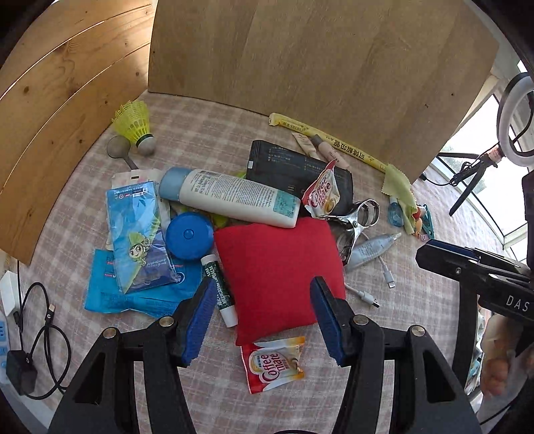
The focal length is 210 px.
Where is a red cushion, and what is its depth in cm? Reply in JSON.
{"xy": [277, 277], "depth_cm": 16.1}
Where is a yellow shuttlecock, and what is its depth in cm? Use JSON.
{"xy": [135, 121], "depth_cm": 19.7}
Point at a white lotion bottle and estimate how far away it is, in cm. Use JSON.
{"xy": [234, 196], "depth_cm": 18.3}
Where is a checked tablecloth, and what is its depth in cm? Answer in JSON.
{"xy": [200, 133], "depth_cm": 25.6}
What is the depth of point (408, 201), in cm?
26.1
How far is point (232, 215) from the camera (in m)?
0.183
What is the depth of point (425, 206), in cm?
30.5
